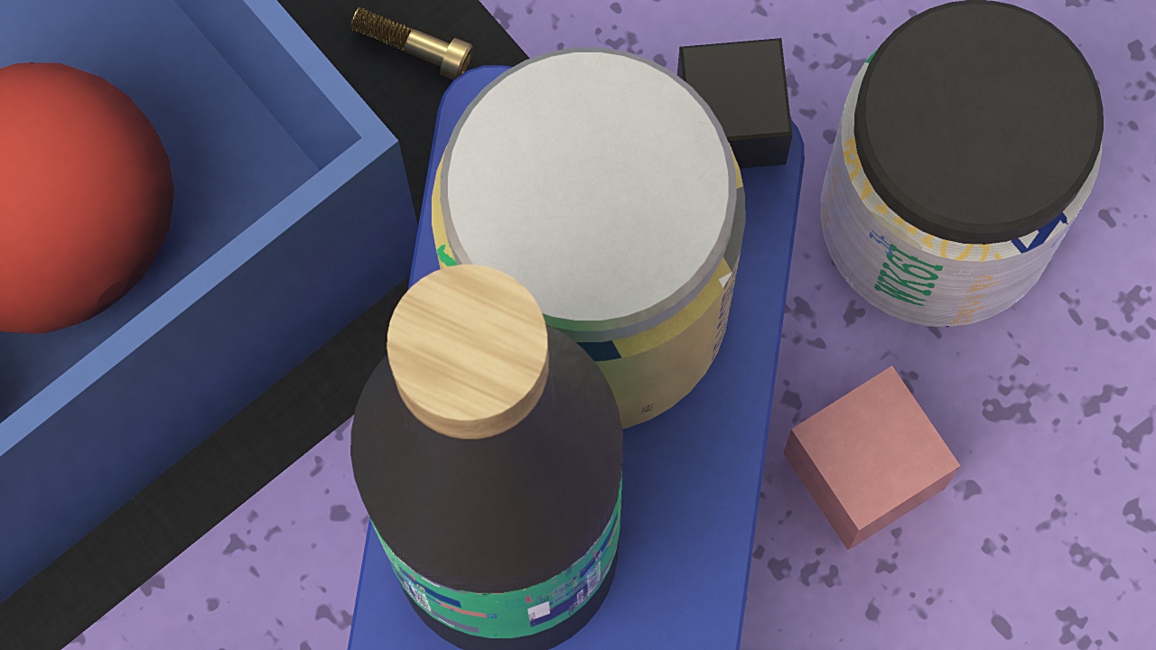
(1) Need the camera-distance difference: pixel (344,228) minus the jar located at (601,213). Use cm.
Solution: Taking the jar located at (601,213) as the reference, pixel (344,228) is farther away by 10.5 centimetres.
(2) Need the camera-distance difference: the cube located at (744,96) minus pixel (629,313). Use cm.
Solution: Taking pixel (629,313) as the reference, the cube located at (744,96) is farther away by 9.8 centimetres.
(3) Need the camera-distance difference: pixel (235,180) minus the bottle located at (490,464). Use cm.
Solution: Taking the bottle located at (490,464) as the reference, pixel (235,180) is farther away by 29.2 centimetres.
(4) how far away is pixel (498,633) from the cube located at (744,96)
Use cm.
Solution: The direct distance between the cube located at (744,96) and pixel (498,633) works out to 16.3 centimetres.
(5) What's the distance to pixel (678,307) from the camera position in cm?
Solution: Looking through the camera, pixel (678,307) is about 64.8 centimetres away.
(6) What's the distance from my viewpoint to pixel (780,543) in cm?
Solution: The distance between the camera and pixel (780,543) comes out to 81.5 centimetres.
